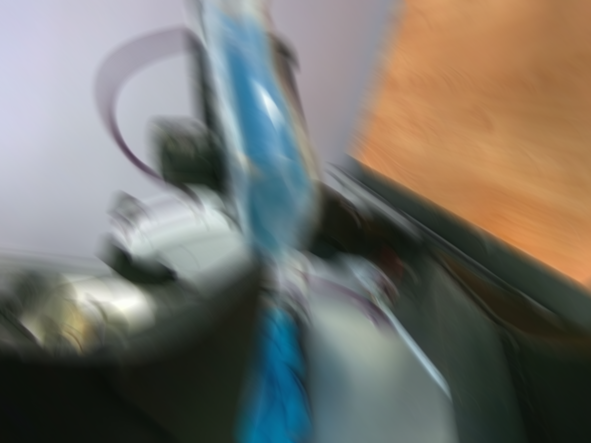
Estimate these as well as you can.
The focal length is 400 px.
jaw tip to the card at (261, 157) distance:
6 cm
